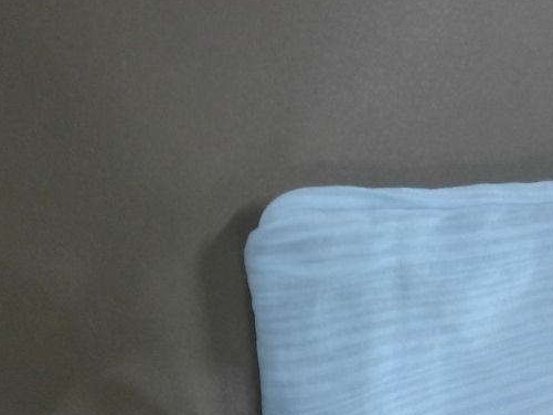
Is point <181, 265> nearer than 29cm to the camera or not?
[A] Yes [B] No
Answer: A
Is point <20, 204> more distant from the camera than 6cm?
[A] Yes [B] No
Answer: A
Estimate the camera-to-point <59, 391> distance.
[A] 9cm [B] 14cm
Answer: B
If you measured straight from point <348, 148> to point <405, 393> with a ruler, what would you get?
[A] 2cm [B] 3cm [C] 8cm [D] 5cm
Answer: C
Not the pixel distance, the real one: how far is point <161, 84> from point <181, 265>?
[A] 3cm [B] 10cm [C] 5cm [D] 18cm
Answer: C
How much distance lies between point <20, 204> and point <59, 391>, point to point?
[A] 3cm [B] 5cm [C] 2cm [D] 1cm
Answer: B
